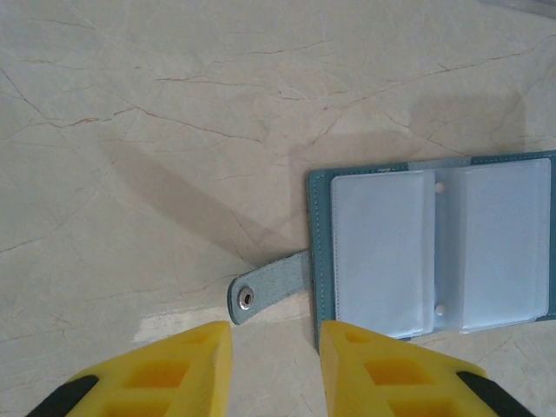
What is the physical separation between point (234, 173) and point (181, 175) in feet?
0.083

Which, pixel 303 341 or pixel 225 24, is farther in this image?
pixel 303 341

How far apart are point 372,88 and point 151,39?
4.40 inches

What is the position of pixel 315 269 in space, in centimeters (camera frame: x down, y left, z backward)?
(3.2, -2.3, -18.0)

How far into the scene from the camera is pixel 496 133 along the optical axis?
20.2cm

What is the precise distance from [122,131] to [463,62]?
18.6cm

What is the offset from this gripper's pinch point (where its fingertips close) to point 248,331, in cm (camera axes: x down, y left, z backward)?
(2.9, 1.4, -8.7)

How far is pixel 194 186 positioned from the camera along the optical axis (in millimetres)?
165

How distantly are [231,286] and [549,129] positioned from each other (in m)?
0.217

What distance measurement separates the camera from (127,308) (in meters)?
0.164

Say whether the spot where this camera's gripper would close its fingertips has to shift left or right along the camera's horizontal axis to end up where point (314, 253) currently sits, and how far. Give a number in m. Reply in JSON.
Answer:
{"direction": "right", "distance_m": 0.021}

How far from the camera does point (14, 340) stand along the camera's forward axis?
15.4 centimetres

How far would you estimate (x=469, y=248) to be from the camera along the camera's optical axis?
0.193 m

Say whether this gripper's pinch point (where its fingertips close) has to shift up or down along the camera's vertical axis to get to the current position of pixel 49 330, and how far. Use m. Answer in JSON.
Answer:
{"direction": "down", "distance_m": 0.021}

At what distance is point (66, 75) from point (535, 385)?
33.6 cm

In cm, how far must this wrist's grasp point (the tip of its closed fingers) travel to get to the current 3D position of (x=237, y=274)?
8.5

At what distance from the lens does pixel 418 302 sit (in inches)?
7.48

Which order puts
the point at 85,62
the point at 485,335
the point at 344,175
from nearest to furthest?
the point at 85,62 → the point at 344,175 → the point at 485,335

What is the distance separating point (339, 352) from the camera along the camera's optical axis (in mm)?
71

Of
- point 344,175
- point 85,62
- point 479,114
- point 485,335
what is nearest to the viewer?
point 85,62

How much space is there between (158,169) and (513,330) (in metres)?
0.244

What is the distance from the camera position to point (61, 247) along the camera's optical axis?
6.07 inches

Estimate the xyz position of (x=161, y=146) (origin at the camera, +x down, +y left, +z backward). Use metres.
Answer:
(-0.030, 0.052, -0.159)

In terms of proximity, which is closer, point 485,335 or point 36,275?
point 36,275

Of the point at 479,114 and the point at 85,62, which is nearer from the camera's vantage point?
the point at 85,62

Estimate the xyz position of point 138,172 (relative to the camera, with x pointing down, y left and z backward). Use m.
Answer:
(-0.017, 0.063, -0.158)

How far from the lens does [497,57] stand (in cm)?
19.6
